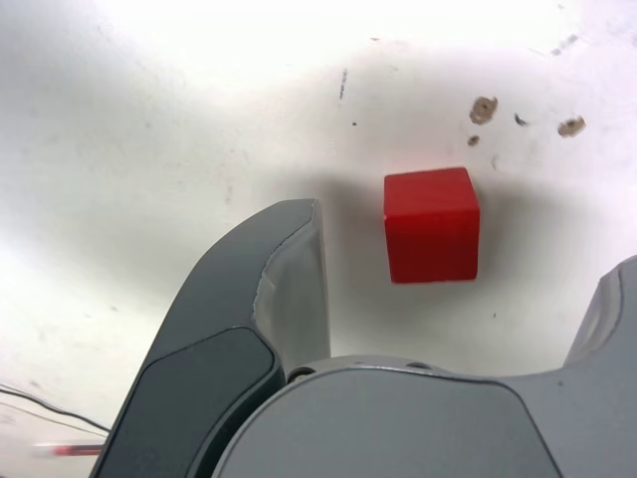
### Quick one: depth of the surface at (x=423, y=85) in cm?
17.1 centimetres

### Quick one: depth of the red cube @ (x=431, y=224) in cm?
16.6 centimetres

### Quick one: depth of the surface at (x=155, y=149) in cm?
20.9 centimetres

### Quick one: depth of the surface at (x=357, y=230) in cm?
22.0 centimetres

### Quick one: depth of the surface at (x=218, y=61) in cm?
17.8 centimetres

